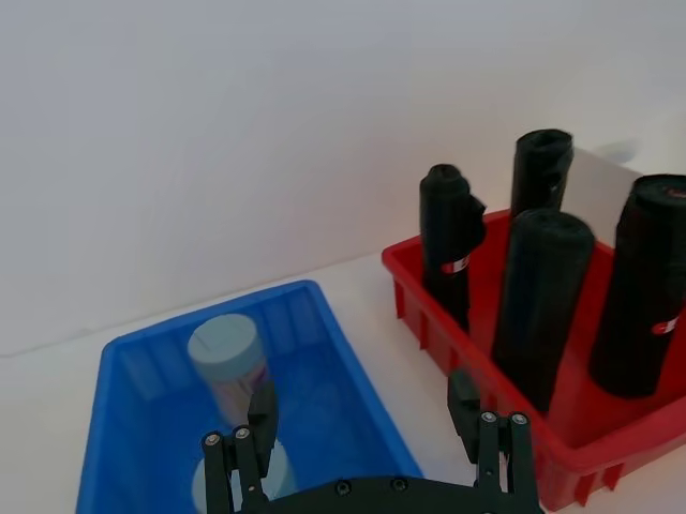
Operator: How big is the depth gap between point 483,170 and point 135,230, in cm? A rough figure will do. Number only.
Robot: 11
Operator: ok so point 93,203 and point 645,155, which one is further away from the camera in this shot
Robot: point 645,155
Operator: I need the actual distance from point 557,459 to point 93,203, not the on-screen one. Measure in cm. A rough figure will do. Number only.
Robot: 41
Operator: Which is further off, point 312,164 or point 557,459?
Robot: point 312,164
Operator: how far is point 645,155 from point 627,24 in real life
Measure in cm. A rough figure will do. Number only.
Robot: 16
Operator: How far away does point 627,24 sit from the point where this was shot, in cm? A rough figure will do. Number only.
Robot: 48
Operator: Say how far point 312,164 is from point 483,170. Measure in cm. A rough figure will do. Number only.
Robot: 22
